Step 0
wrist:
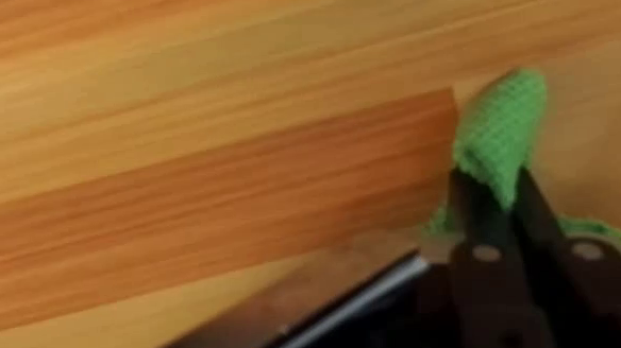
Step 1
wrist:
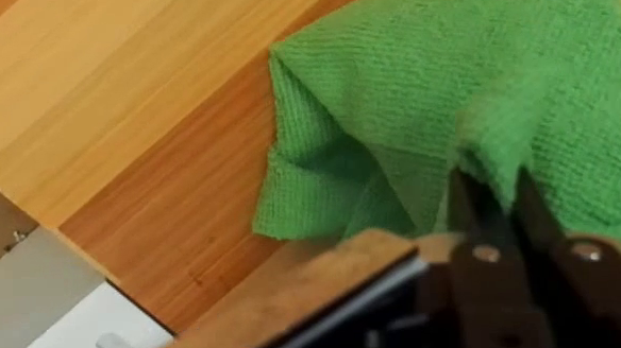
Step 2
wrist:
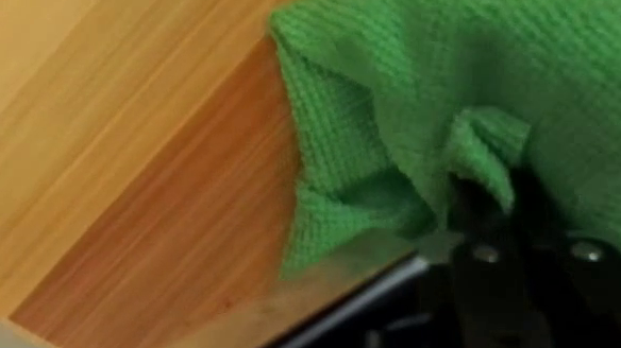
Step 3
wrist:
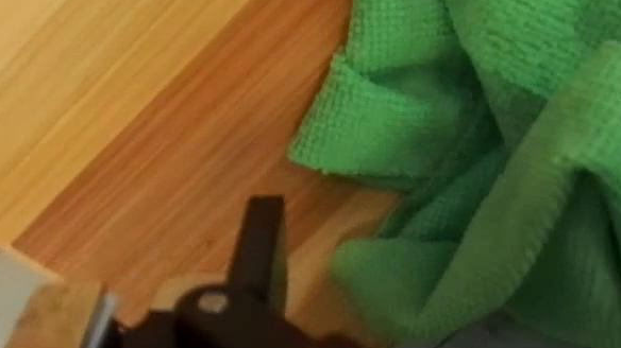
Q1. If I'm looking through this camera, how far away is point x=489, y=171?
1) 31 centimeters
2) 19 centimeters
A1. 2

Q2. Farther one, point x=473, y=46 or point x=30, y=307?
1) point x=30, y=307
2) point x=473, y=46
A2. 2

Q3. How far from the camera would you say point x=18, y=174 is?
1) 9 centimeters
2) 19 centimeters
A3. 2

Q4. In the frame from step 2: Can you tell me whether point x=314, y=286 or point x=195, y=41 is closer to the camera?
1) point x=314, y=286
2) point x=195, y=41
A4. 1

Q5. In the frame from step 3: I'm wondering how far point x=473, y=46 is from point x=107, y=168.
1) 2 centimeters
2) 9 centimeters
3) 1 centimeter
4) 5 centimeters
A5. 2

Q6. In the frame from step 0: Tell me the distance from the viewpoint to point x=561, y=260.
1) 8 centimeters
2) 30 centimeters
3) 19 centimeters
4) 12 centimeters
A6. 4

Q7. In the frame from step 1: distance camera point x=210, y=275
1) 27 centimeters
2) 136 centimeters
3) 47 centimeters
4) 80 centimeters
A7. 1

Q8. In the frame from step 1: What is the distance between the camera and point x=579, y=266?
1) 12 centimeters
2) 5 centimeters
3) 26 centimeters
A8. 1

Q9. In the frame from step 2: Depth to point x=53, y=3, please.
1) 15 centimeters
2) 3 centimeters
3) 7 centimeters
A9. 1

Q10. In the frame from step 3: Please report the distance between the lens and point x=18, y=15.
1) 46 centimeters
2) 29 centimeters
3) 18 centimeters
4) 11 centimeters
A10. 3

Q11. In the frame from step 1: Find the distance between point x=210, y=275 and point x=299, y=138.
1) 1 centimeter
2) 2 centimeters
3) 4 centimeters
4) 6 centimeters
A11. 4

